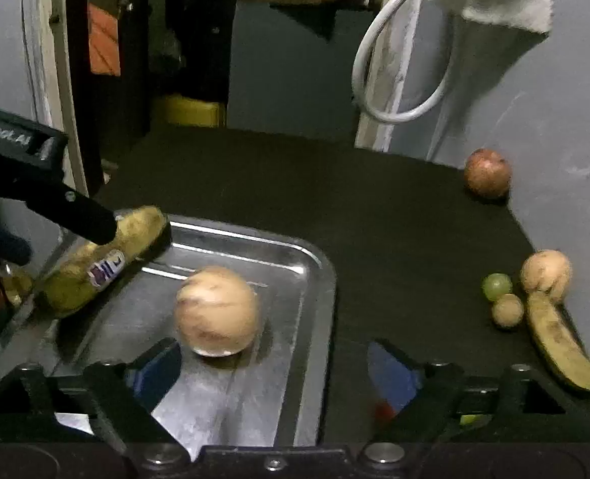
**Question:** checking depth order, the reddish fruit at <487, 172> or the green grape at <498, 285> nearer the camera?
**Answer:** The green grape sits closer.

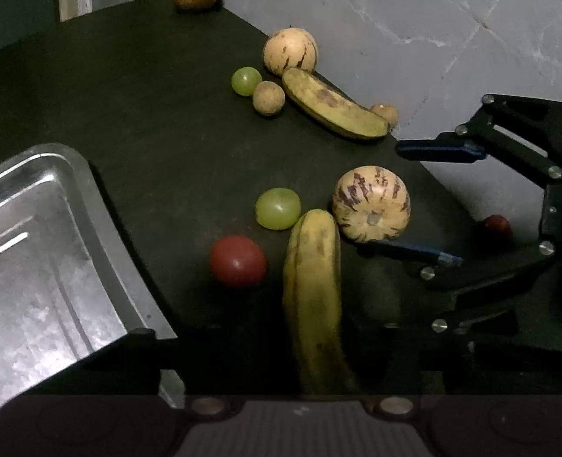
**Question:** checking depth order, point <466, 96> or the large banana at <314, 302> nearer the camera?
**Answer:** The large banana at <314, 302> sits closer.

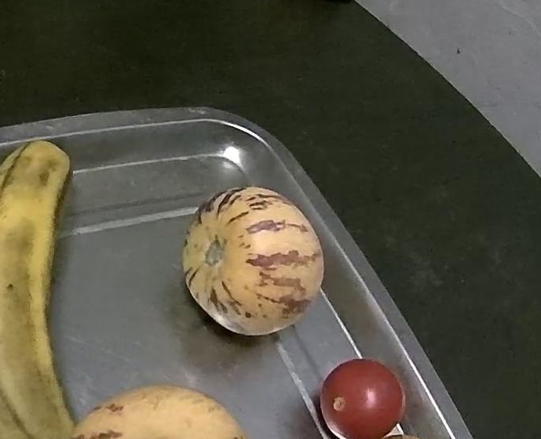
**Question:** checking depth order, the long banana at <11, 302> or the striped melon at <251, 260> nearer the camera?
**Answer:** The long banana sits closer.

